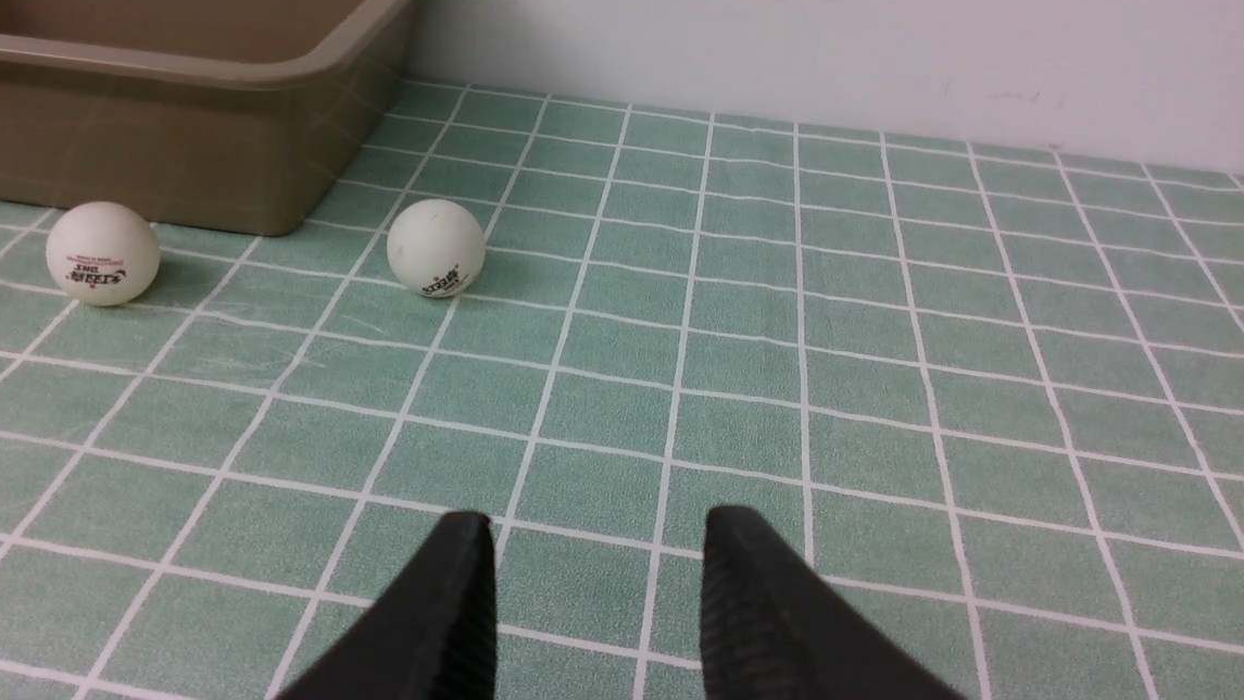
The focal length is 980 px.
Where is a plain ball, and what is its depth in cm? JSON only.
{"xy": [101, 241], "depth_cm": 37.3}
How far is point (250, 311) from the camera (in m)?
0.398
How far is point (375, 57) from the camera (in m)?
0.473
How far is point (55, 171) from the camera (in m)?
0.428
